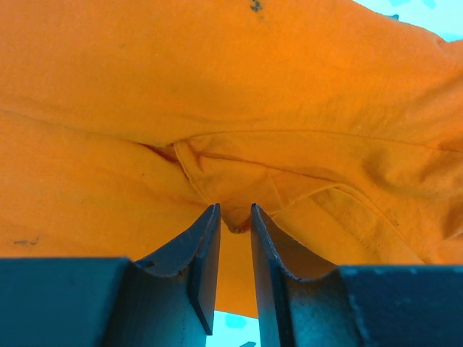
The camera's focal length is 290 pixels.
Q: How far to the side of the end effector does the orange shirt at column 218, row 87 lie in inches?
A: 0.4 inches left or so.
Q: How far is the orange shirt at column 218, row 87 from where the picture was taken in inches?
A: Approximately 6.3 inches.
